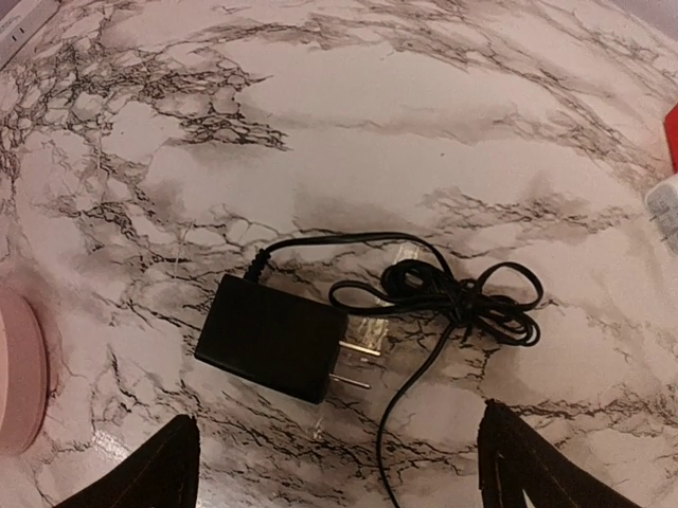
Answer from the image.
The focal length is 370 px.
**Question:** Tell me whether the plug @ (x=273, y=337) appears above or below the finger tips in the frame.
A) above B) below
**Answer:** A)

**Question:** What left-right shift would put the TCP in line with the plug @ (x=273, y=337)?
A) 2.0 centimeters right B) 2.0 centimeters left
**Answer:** B)

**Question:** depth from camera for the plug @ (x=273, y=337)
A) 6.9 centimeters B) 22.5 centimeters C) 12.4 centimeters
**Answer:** C)

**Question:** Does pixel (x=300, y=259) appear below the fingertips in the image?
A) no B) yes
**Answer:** A)

